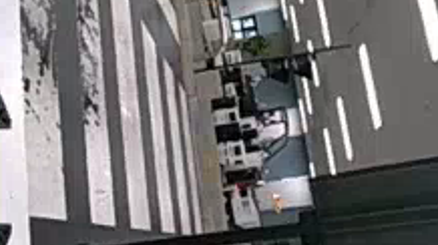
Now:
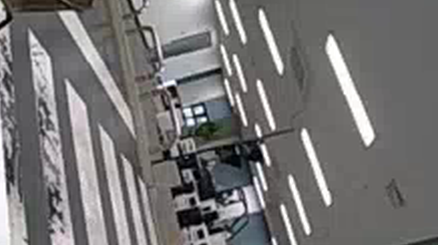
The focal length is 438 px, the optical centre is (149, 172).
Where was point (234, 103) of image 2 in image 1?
[287, 16]
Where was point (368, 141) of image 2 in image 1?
[437, 56]
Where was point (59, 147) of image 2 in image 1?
[98, 38]
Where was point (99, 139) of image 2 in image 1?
[141, 38]
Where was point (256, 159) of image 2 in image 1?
[304, 75]
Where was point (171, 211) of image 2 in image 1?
[210, 124]
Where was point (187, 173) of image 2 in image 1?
[230, 87]
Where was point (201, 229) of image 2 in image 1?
[239, 146]
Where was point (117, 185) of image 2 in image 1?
[156, 89]
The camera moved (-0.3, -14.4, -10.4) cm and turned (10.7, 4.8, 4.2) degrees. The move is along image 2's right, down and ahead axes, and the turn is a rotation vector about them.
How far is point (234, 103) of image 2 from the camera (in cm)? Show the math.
Match in image 1: (287, 16)
Lens distortion: small
With the camera's turn undone = (287, 16) rotated by (-10.7, -4.8, -4.2) degrees = (234, 98)
Shift in y = 98 - 103 = -5 px, too small to triangulate
Depth by eye ~ 720.9 cm
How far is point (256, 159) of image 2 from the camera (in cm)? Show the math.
Match in image 1: (304, 75)
Lens distortion: small
With the camera's turn undone = (304, 75) rotated by (-10.7, -4.8, -4.2) degrees = (256, 150)
Shift in y = 150 - 159 = -9 px, too small to triangulate
Depth by eye ~ 718.5 cm
